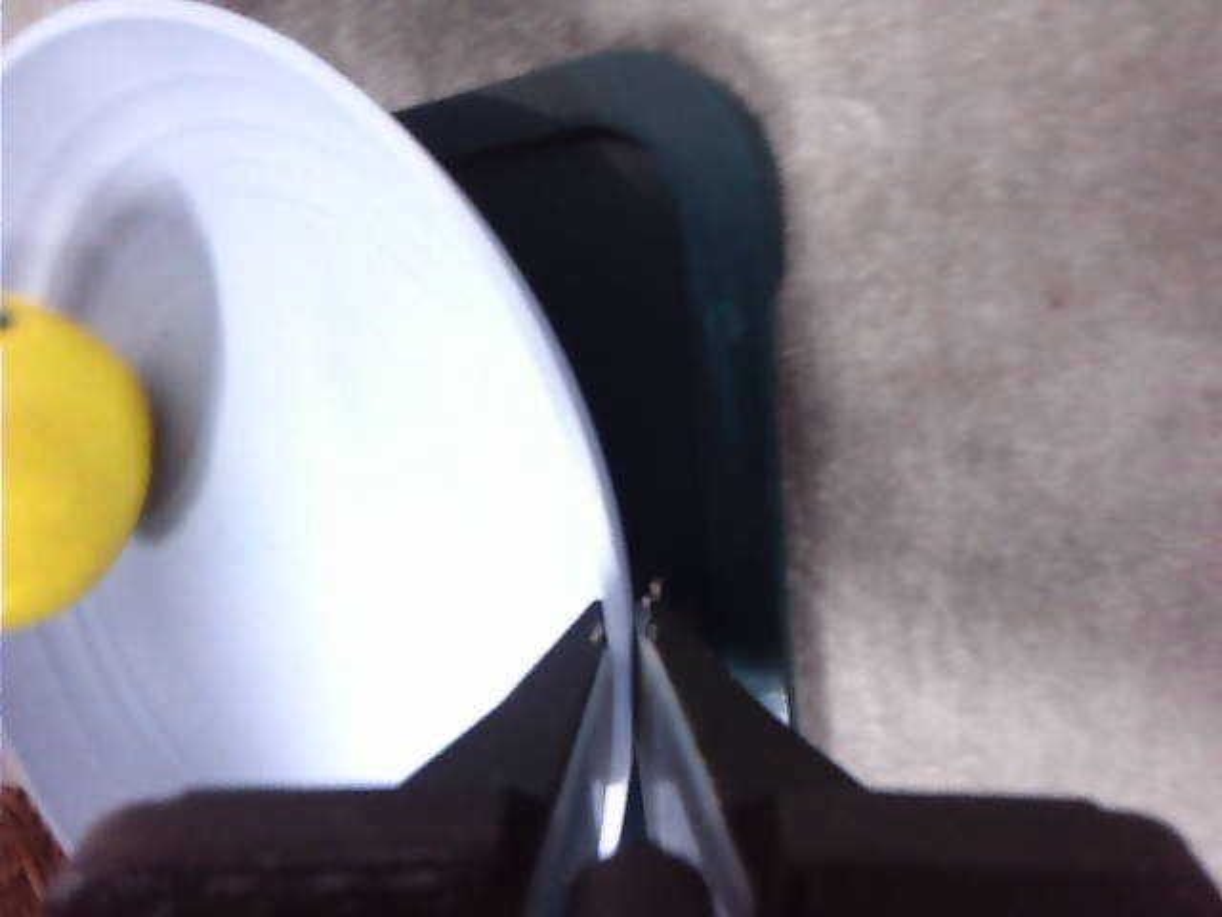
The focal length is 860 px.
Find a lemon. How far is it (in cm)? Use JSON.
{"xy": [65, 469], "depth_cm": 15.8}
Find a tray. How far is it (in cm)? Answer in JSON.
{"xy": [690, 384], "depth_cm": 13.5}
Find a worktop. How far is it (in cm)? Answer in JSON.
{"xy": [995, 384], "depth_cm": 11.8}
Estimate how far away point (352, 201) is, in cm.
14.6
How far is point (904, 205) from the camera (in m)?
0.12
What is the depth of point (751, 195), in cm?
12.3
